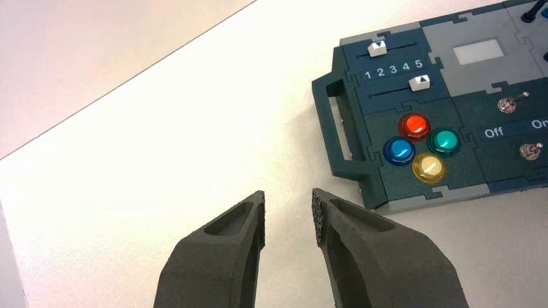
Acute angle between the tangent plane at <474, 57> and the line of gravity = 90°
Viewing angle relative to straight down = 19°
